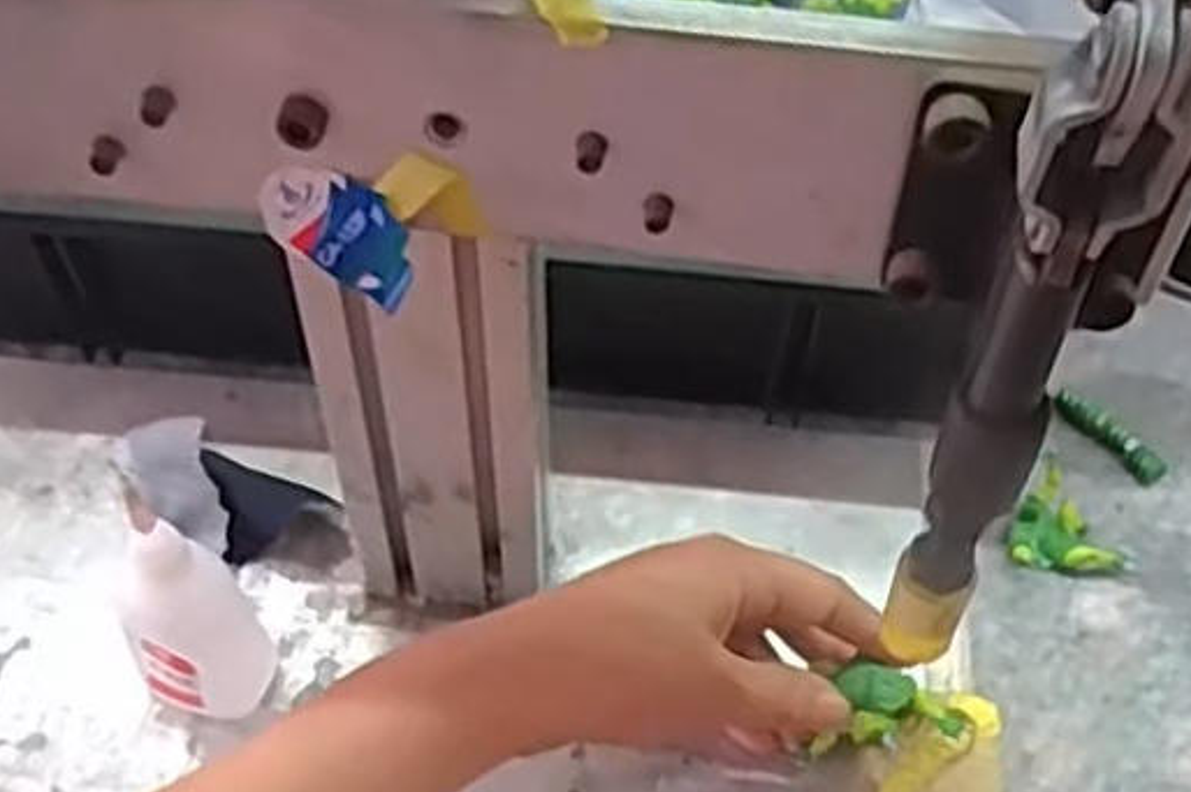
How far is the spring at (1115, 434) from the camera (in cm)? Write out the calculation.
Edges: (1055, 392), (1160, 479)
Actual span ≈ 5.1 cm
Span in pixels = sqrt((1160 - 1055)^2 + (479 - 392)^2) = 136 px
Focal length ≈ 1440 px
Distance = focal length * actual span / span in pixels = 1440 * 5.1 / 136 = 54.0 cm
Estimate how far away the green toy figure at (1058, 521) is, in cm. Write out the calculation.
Edges: (1041, 469), (1121, 573)
Actual span ≈ 4.7 cm
Span in pixels = sqrt((1121 - 1041)^2 + (573 - 469)^2) = 131 px
Distance = focal length * actual span / span in pixels = 1440 * 4.7 / 131 = 51.7 cm
